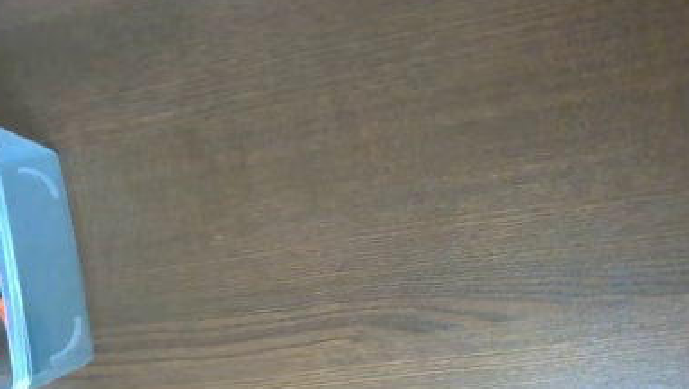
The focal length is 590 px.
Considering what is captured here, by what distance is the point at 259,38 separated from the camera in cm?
42.6

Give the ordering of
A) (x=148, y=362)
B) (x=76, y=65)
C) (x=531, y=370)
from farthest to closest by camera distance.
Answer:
(x=76, y=65)
(x=148, y=362)
(x=531, y=370)

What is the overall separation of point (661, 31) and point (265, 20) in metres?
0.264

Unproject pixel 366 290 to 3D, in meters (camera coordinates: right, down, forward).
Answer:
(0.014, 0.066, 0.397)

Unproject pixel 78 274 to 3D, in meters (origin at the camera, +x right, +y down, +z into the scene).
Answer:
(-0.195, 0.058, 0.414)

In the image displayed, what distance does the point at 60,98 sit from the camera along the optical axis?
1.442ft

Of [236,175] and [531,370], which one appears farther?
[236,175]

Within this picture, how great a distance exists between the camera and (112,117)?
1.419ft

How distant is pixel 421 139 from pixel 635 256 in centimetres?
15.7

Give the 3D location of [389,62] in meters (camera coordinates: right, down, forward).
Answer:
(0.031, -0.091, 0.413)

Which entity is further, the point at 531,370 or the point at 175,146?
the point at 175,146

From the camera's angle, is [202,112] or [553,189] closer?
[553,189]

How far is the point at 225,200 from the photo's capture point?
0.415 meters

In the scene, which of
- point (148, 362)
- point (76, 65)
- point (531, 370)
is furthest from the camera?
point (76, 65)

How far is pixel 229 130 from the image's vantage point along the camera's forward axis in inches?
16.56

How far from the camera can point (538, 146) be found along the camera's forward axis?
395mm

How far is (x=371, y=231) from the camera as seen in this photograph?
1.315 ft

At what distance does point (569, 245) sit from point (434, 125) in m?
0.119

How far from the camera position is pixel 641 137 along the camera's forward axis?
389 millimetres

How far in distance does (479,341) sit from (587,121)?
0.525ft

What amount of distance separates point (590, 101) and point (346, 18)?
17.4 cm

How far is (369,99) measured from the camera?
0.412 m

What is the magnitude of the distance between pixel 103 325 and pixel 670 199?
0.397 meters
